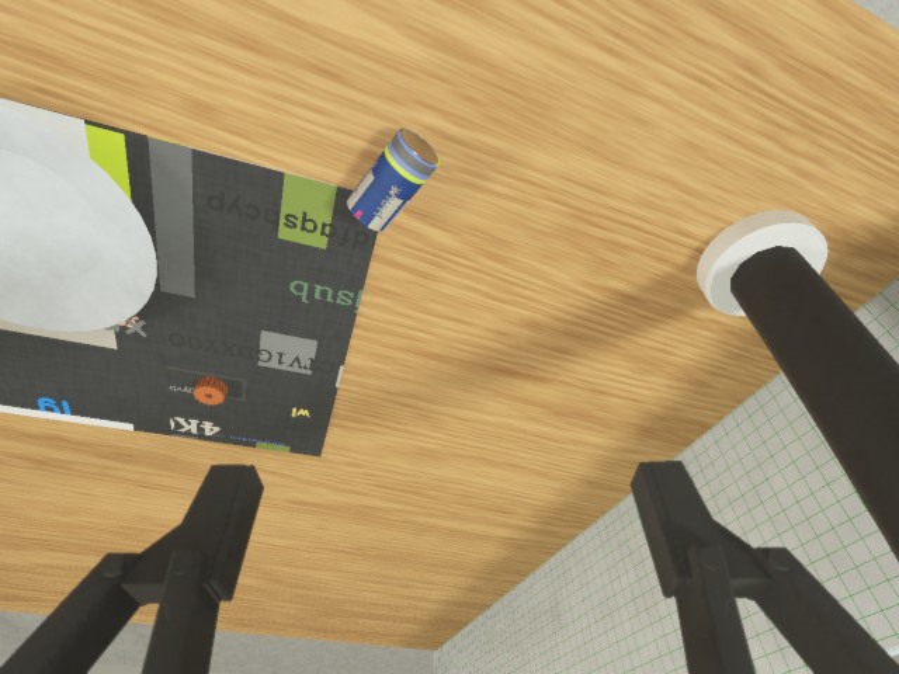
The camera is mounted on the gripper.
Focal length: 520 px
the battery distance from viewpoint	330 mm
sideways offset of the gear from fingertips	Left 223 mm
L/R of the battery w.r.t. gripper	Left
camera range to the surface at (x=254, y=364)	486 mm
the plate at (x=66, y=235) left or right of hand	Left
the surface at (x=823, y=186) sideways distance from gripper	Right 276 mm
TCP to the plate along tool axis	257 mm
lateral move to align with the surface at (x=254, y=364)	Left 178 mm
